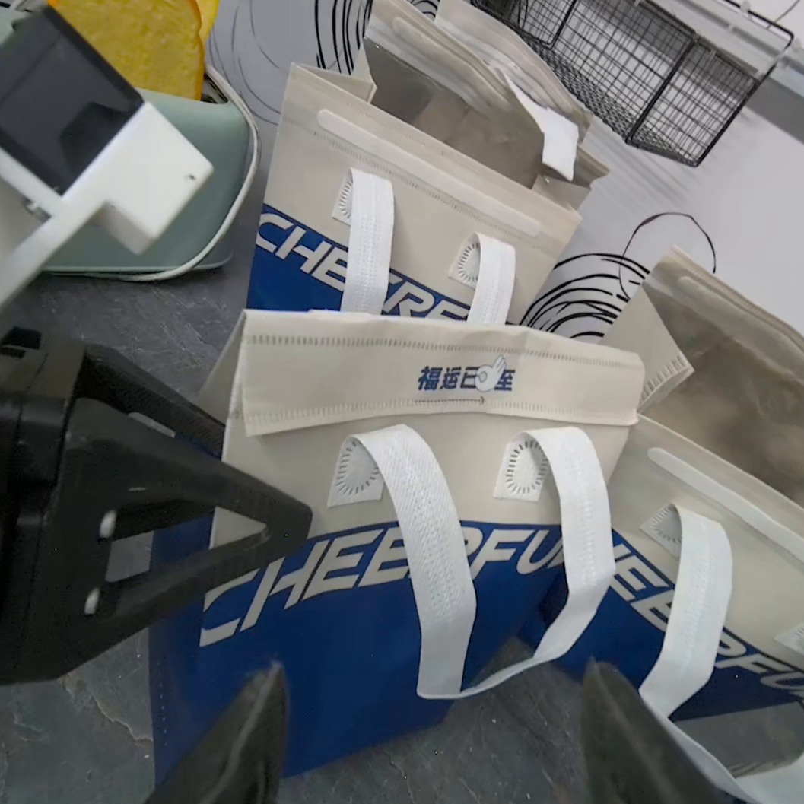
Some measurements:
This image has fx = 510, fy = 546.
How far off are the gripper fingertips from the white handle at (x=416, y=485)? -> about 92mm
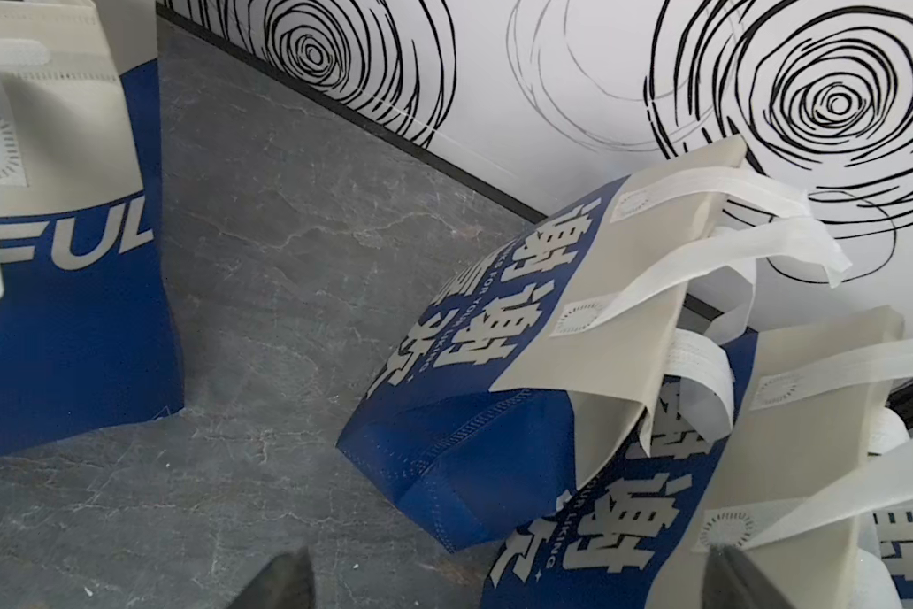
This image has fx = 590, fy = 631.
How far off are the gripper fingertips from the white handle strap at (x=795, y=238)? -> about 252mm
